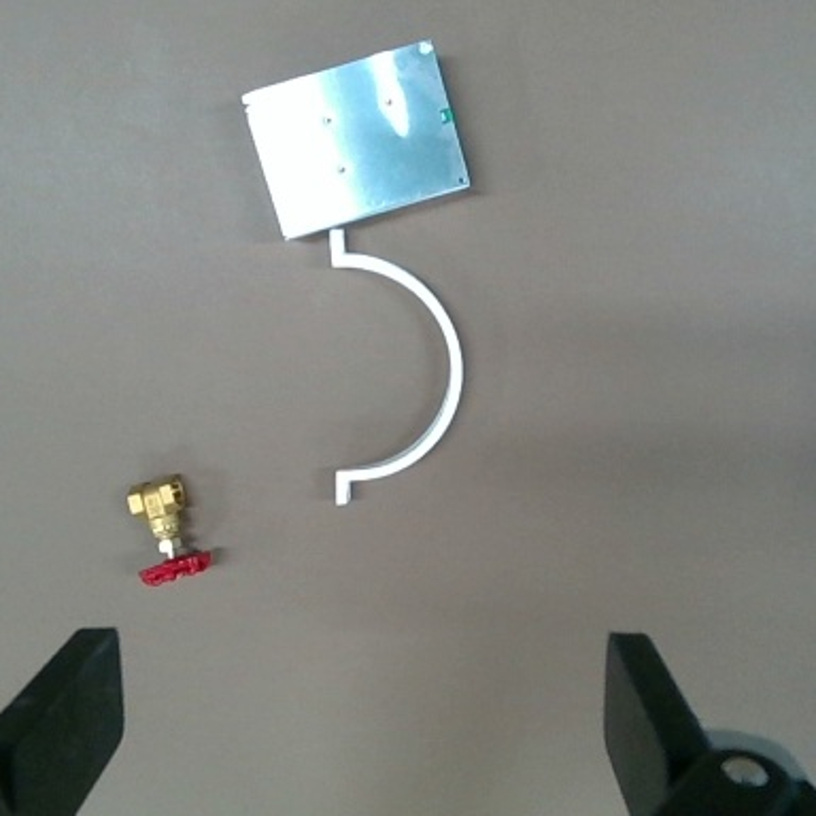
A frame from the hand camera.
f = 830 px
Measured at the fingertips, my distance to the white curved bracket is 43.6 centimetres.
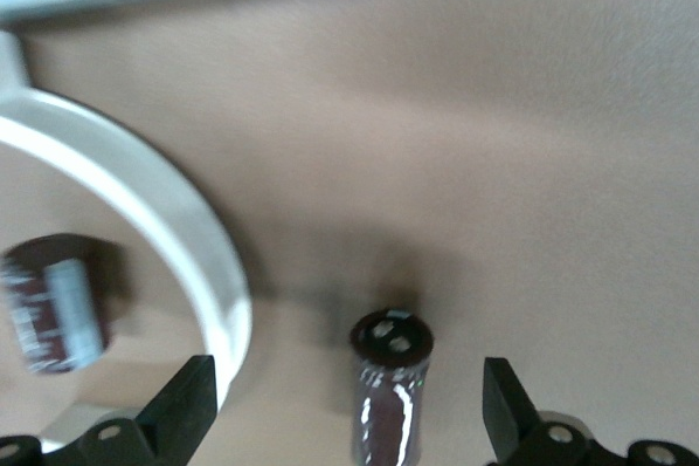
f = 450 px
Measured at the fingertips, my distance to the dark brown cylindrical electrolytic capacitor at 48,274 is 11.1 centimetres.
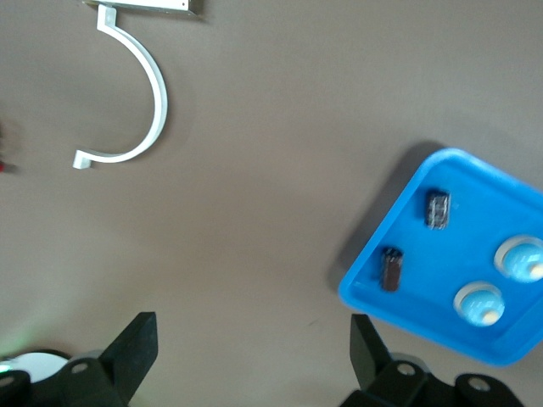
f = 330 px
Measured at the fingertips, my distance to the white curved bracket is 37.4 centimetres.
